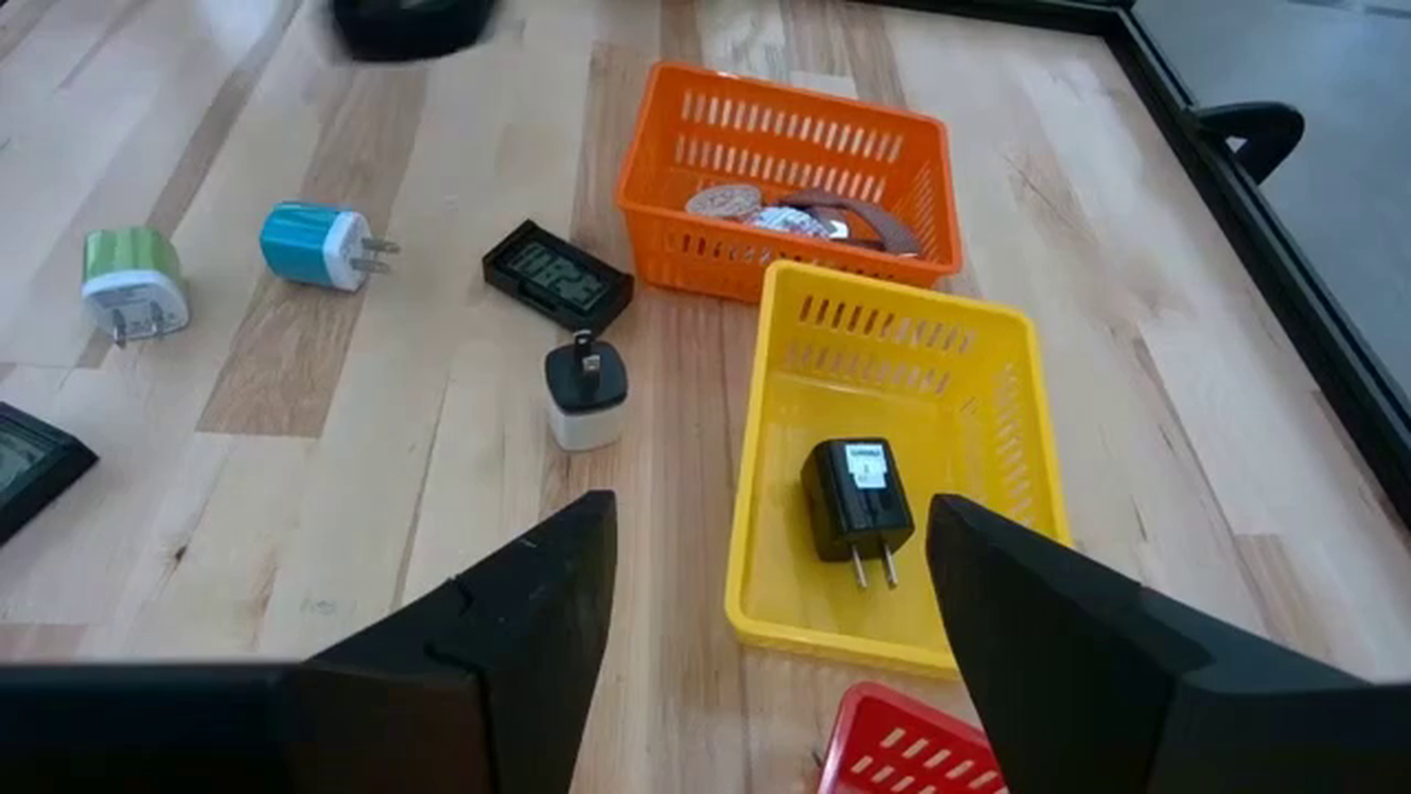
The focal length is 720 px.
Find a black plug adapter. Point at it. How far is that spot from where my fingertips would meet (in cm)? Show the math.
Where the fingertips would meet: at (777, 522), depth ~ 10.9 cm
Black plug adapter: at (860, 514), depth ~ 25.9 cm
Ahead = object depth - fingertip depth = 25.9 - 10.9 = 15.0 cm
Right of the fingertips ~ 4.5 cm
Down from the fingertips ~ 2.3 cm
Total distance = sqrt(ahead**2 + right**2 + down**2) = sqrt(15.0**2 + 4.5**2 + 2.3**2) = 15.8 cm
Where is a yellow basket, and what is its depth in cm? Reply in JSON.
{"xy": [894, 362], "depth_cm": 32.2}
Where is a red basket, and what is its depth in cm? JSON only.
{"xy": [905, 750], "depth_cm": 21.2}
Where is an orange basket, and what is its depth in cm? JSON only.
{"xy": [733, 131], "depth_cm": 37.9}
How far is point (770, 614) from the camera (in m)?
0.26
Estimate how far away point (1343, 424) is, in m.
0.37
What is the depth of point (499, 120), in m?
0.41
